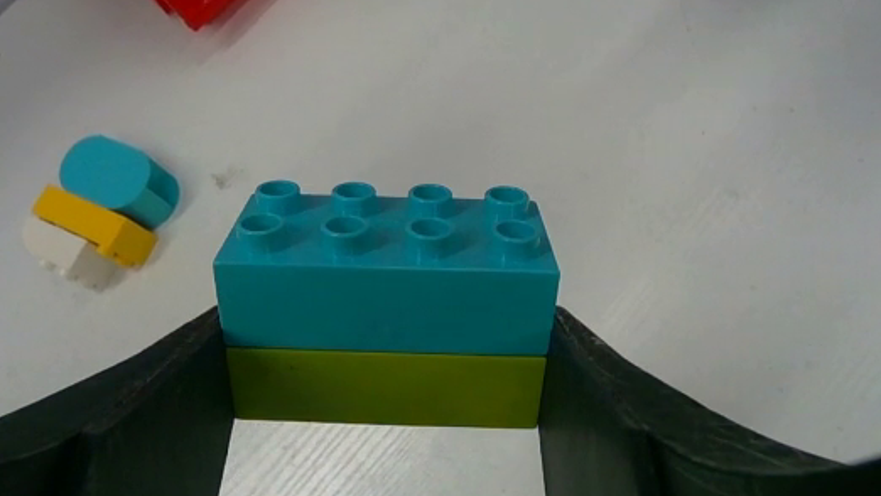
Input: If someone looks at this photo as it is, which side, left or right, should they search for the yellow brick @ <125, 242>?
Output: Left
Input: If you cropped rows off the top of the photo one at a time, which of the yellow brick @ <125, 242> or the olive green brick @ <279, 385> would disappear first?
Output: The yellow brick
Input: Is the olive green brick @ <279, 385>'s pixel x-coordinate greater than half the image width?
Output: No
Input: After img = np.fliplr(img), which side of the olive green brick @ <279, 385> is the yellow brick @ <125, 242> on, left or right?
Output: Right
